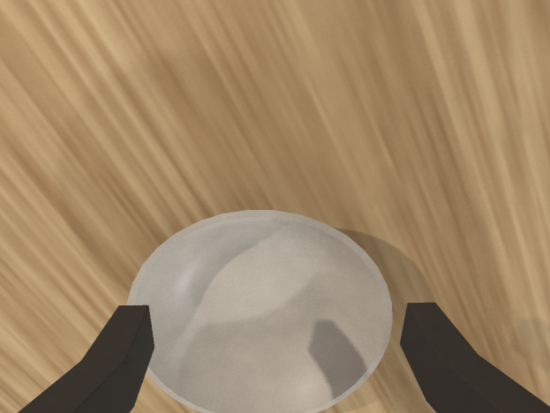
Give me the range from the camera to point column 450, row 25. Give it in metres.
0.143 m.
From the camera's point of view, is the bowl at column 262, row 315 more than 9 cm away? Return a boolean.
true
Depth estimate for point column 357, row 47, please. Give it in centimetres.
14.6 cm, roughly.
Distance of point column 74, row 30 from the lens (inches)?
Somewhere near 5.6 in.
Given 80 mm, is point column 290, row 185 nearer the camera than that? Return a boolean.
false
